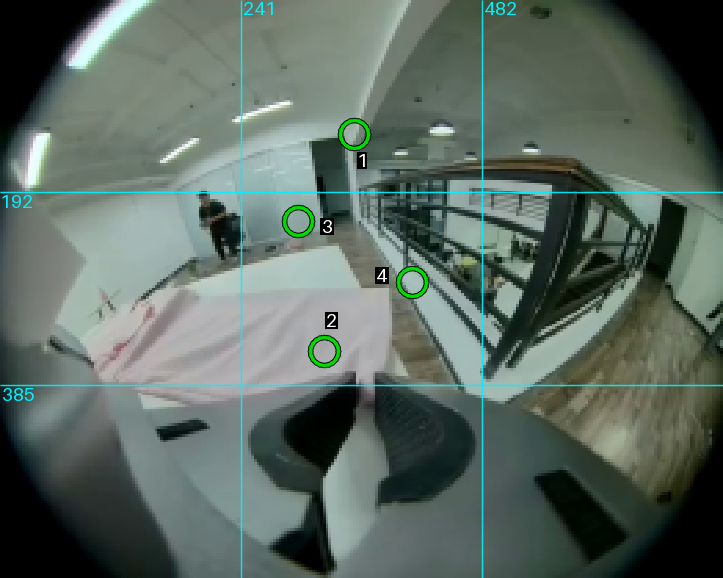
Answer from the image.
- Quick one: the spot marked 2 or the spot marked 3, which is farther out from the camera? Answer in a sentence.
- From the camera's viewpoint, the farther of the spot marked 3 and the spot marked 2 is the spot marked 3.
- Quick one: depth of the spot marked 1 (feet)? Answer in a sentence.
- The estimated depth of the spot marked 1 from the camera is 10.3 ft.
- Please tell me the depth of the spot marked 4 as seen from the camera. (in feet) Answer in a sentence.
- Along the camera's viewing axis, the spot marked 4 is 4.9 ft out.
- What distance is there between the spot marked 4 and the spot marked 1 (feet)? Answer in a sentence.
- Taking depth into account, the spot marked 4 and the spot marked 1 are 13.0 ft apart.
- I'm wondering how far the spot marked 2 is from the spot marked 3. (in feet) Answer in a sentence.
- The spot marked 3 and the spot marked 2 sit about 15.9 ft from each other.
